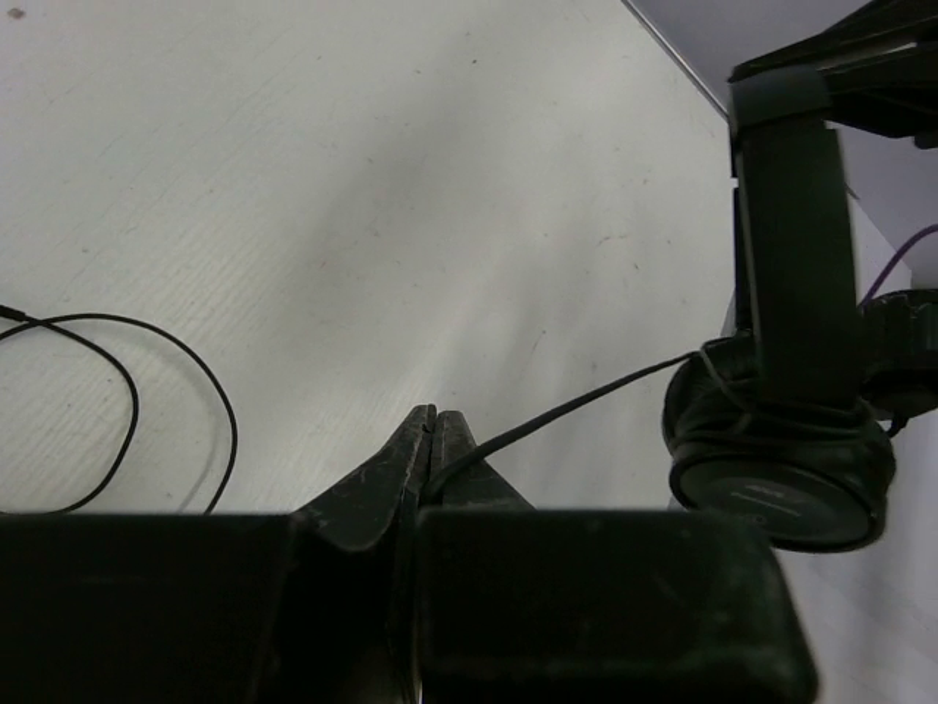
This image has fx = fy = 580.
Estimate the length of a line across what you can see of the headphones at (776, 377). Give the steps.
Actual size ≈ 15.9 cm
Opposite edges: (771, 71), (780, 546)
Size in pixels = √((780 - 771)² + (546 - 71)²) = 475 px
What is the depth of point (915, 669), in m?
0.557
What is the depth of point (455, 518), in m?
0.035
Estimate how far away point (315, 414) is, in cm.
30.6
